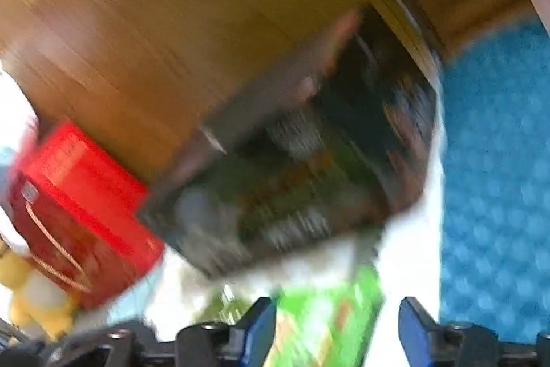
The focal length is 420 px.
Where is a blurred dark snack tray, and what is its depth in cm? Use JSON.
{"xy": [300, 171], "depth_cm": 21.4}
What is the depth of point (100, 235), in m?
0.409
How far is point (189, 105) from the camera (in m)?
0.389
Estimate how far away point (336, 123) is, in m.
0.200
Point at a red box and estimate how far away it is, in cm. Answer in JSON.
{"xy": [83, 211], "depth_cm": 40.1}
